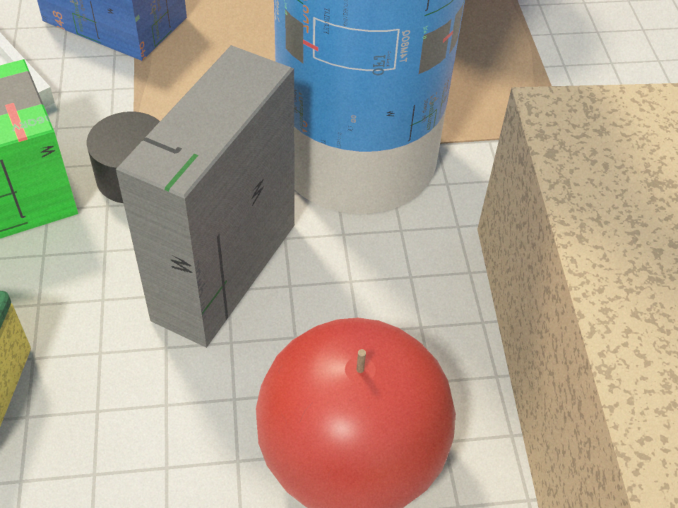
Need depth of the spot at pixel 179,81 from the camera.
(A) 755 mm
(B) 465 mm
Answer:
B
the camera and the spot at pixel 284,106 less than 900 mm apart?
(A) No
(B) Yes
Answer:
B
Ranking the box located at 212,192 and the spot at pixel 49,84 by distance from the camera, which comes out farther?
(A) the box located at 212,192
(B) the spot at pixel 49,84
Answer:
B
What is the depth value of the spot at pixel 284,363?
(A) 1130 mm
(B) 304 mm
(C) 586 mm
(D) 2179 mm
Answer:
B
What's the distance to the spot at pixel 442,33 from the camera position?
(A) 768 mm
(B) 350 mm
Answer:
B
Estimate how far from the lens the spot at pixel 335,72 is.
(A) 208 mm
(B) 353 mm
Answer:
B
